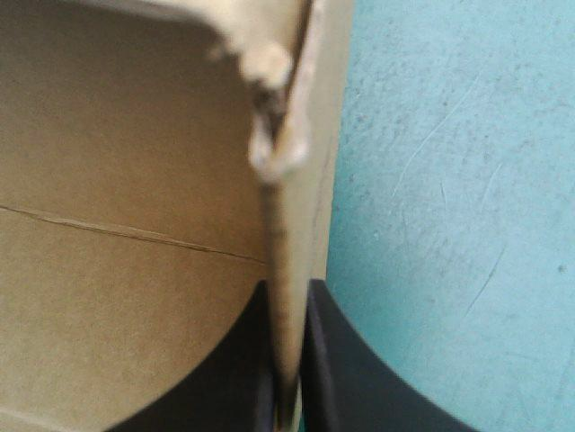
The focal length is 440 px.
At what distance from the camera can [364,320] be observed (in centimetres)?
26.7

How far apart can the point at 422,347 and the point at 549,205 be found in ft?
0.362

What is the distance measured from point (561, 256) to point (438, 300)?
0.238ft

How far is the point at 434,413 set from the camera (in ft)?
0.211

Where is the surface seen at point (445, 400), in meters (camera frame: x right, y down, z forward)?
(0.090, 0.116, 0.254)

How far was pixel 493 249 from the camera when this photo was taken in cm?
26.1

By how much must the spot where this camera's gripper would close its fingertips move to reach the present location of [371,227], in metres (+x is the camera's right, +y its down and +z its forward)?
(0.051, -0.012, 0.152)

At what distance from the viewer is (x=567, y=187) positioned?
0.259 m

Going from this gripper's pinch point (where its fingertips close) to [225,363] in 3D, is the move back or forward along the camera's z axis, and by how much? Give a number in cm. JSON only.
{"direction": "back", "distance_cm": 4.3}

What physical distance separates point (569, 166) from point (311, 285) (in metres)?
0.220

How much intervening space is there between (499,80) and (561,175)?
6.8 centimetres

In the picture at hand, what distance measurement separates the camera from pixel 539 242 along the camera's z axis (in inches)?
10.13

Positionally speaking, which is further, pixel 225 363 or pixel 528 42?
pixel 528 42

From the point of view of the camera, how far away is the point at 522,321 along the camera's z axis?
253 millimetres

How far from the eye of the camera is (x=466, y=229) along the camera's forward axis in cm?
26.5

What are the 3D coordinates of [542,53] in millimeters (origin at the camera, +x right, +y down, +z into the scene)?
(156, -86, 273)

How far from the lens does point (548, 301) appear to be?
0.252m

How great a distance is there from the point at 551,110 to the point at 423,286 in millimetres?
130

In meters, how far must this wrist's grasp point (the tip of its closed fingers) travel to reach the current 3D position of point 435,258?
0.168

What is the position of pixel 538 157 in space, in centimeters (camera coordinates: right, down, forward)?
(14.9, -2.2, 26.4)

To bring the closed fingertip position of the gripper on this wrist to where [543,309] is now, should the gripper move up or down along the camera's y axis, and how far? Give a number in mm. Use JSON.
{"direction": "down", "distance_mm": 32}

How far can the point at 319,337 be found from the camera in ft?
0.290

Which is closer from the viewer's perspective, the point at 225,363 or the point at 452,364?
the point at 225,363

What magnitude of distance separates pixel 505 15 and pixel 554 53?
0.038 meters

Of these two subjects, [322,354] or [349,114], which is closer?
[322,354]
